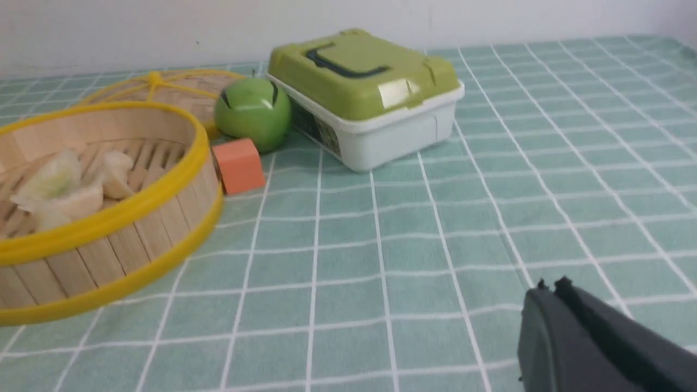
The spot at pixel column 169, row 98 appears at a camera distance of 56.7 cm.
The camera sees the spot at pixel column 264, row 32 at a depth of 72.5 cm.
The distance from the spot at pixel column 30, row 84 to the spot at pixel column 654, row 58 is 86.6 cm.
